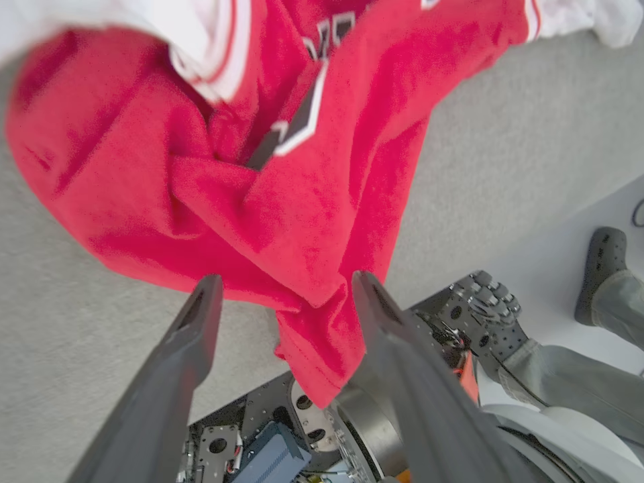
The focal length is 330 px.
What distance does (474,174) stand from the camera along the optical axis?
0.23 metres

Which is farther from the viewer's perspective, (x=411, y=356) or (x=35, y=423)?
(x=35, y=423)

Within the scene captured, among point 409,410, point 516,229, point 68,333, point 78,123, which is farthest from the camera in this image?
point 516,229

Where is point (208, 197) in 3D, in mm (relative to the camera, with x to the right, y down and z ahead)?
(-43, -17, 122)

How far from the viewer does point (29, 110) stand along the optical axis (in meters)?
0.10

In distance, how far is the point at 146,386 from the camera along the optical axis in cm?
6.2

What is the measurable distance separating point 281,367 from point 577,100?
0.944 ft

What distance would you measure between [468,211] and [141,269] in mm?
214

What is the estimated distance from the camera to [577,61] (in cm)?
23.2

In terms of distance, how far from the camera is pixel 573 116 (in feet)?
0.82

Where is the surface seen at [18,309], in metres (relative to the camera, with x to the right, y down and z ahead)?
(-0.142, 0.032, 0.139)

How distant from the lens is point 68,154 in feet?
0.36

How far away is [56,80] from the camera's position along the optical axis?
0.10m

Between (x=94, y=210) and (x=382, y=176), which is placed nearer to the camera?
(x=94, y=210)

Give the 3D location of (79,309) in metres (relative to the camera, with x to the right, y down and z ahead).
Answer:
(-0.119, 0.034, 0.151)

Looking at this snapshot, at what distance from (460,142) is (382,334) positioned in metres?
0.17

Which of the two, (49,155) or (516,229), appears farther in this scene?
(516,229)

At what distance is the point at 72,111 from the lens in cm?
10.7

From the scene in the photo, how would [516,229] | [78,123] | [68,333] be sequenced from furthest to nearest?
[516,229] > [68,333] > [78,123]

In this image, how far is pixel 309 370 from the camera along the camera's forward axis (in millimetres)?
195

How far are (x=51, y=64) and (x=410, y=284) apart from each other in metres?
0.23

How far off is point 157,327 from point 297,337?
0.253 ft

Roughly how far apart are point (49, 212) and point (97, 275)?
0.04m
